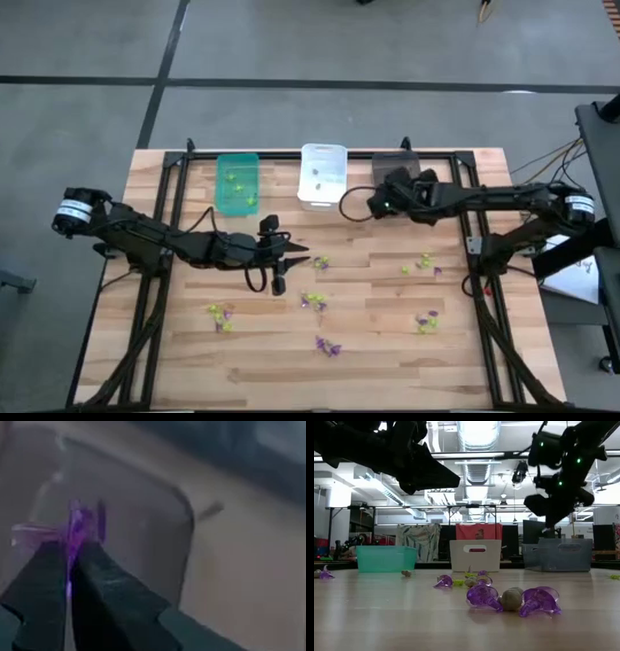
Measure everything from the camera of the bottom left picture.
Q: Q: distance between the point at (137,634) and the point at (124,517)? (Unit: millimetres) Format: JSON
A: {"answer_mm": 195}
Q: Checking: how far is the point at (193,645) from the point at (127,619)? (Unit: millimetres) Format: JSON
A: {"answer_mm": 11}
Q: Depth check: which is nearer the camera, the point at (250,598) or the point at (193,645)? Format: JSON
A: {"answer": "point at (193,645)"}
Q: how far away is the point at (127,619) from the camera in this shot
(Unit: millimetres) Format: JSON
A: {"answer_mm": 72}
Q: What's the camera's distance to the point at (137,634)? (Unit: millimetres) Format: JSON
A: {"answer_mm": 69}
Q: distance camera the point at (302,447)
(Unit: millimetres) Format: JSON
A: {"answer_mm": 243}
